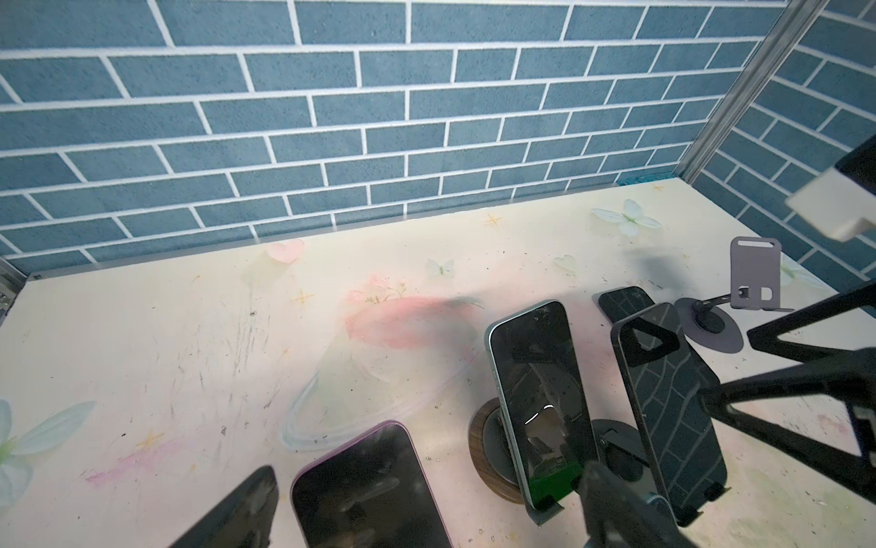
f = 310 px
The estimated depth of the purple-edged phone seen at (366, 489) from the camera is 18 centimeters.
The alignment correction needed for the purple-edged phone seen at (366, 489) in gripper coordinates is 3 centimeters left and 8 centimeters down.
